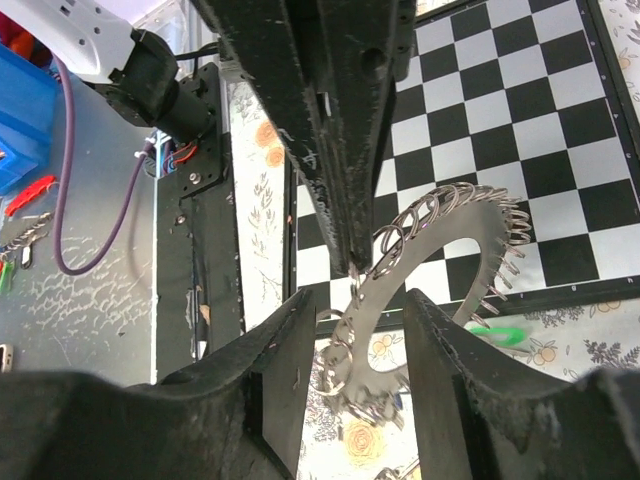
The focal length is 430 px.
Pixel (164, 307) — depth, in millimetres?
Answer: 517mm.
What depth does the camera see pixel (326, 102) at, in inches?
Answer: 5.3in.
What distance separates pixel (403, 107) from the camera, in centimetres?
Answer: 41.2cm.
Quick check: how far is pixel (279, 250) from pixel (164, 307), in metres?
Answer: 0.163m.
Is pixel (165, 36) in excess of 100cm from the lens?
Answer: Nope.
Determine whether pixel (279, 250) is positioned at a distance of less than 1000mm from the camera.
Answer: Yep.
